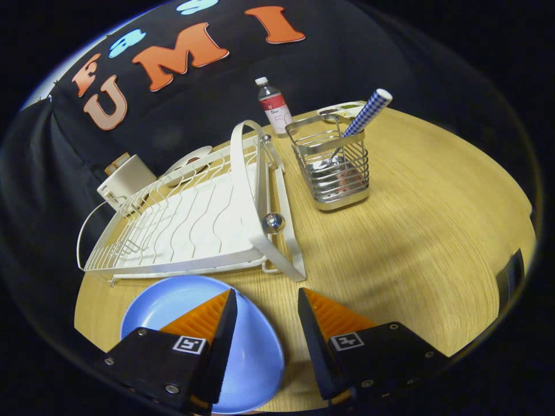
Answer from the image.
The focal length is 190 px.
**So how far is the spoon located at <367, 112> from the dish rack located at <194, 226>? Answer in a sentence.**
The estimated distance from the dish rack located at <194, 226> to the spoon located at <367, 112> is 295 millimetres.

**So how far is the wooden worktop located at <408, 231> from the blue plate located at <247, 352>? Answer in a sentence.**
The estimated distance from the blue plate located at <247, 352> to the wooden worktop located at <408, 231> is 213 millimetres.

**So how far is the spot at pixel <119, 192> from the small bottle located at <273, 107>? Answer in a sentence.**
The estimated distance from the small bottle located at <273, 107> to the spot at pixel <119, 192> is 514 millimetres.

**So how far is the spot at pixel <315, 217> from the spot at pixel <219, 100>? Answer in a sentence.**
The estimated distance from the spot at pixel <219, 100> to the spot at pixel <315, 217> is 647 millimetres.

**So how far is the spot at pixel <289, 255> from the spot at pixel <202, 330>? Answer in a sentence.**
The estimated distance from the spot at pixel <202, 330> to the spot at pixel <289, 255> is 137 millimetres.

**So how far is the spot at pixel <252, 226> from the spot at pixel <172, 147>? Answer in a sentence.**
The estimated distance from the spot at pixel <172, 147> to the spot at pixel <252, 226> is 794 millimetres.

